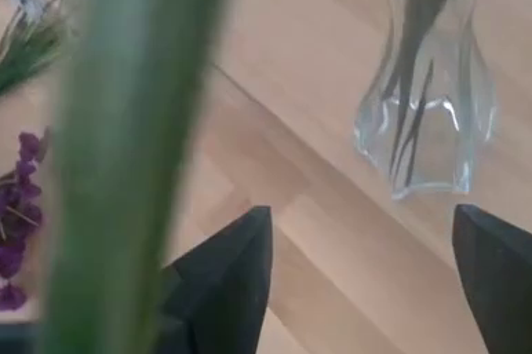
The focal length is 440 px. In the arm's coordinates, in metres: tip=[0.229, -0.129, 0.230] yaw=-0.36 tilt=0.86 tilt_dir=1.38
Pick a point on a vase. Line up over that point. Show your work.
Vase: pixel (427, 109)
Where the gripper would land: (404, 326)
Gap right in the image ≈ 0.024 m
Gap up in the image ≈ 0.088 m
Image right, in the arm's axes = (cos(yaw), sin(yaw)) = (cos(-0.36), sin(-0.36)) = (0.936, -0.352)
Image up, in the arm's axes = (-sin(yaw), cos(yaw)) = (0.352, 0.936)
Move = gap right × image right + gap up × image up = 0.024 × (0.936, -0.352) + 0.088 × (0.352, 0.936) = (0.053, 0.074) m
Goal = tip + move = (0.229, -0.129) + (0.053, 0.074) = (0.282, -0.055) m
Length of the move = √(0.053² + 0.074²) = 0.091 m
Lined up before the move (within 0.02 m)? 0.091 ≥ 0.02, so no
